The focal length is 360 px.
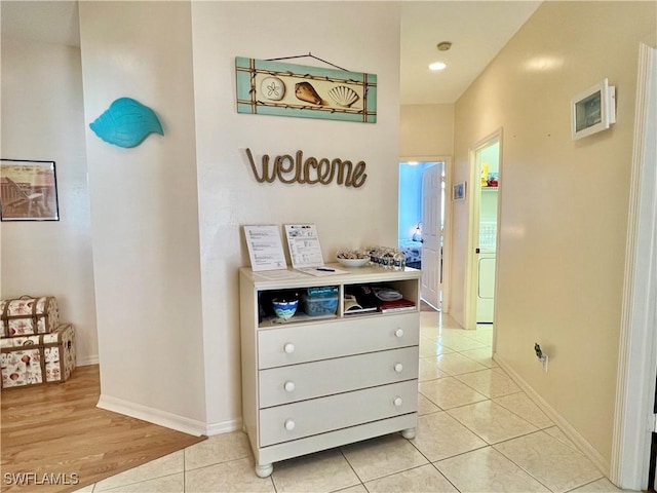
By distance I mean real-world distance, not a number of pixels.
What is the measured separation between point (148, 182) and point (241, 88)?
0.78 meters

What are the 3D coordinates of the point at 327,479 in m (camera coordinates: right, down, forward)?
(0.00, 1.13, 1.76)

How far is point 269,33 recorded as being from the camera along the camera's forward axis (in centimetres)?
208

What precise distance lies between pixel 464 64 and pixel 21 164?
12.7 feet

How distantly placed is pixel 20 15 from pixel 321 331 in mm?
2971

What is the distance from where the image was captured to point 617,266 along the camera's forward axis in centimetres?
172

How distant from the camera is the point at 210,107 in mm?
1986

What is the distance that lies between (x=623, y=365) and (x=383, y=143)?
1.71 meters

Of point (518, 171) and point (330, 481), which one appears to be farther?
point (518, 171)

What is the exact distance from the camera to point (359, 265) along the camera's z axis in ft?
6.90

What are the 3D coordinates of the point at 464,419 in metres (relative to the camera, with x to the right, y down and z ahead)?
(0.85, 1.09, 2.27)

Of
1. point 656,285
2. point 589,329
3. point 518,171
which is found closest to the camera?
point 656,285

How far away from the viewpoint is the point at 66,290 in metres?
3.04

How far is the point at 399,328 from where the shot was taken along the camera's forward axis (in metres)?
1.94

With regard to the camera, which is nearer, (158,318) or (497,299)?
(158,318)

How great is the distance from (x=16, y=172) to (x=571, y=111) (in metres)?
3.94

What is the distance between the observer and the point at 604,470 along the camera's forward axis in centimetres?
178

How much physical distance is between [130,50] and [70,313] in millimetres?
2221

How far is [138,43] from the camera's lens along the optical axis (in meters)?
2.09

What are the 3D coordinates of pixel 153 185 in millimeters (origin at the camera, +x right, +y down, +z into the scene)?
(-1030, -359, 2129)

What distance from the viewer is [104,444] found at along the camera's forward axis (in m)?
2.03

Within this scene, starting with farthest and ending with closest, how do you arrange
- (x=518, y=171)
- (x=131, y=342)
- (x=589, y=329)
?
(x=518, y=171)
(x=131, y=342)
(x=589, y=329)
